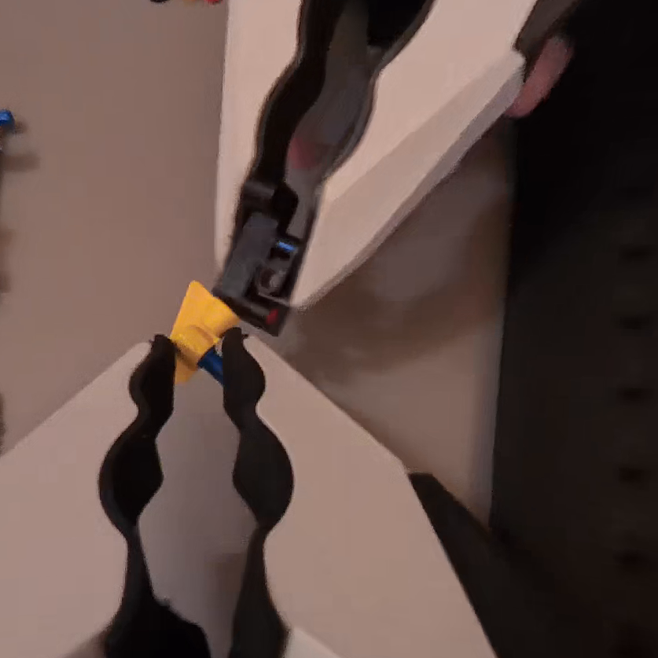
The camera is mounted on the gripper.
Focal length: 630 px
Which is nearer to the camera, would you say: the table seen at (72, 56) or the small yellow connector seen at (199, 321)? small yellow connector
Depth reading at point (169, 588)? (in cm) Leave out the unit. 15.6
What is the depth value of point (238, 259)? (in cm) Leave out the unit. 15.1
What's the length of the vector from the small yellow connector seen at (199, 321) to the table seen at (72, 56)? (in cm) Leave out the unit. 15.0
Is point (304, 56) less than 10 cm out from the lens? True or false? false
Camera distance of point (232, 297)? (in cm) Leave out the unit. 15.0
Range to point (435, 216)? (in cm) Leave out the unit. 22.5
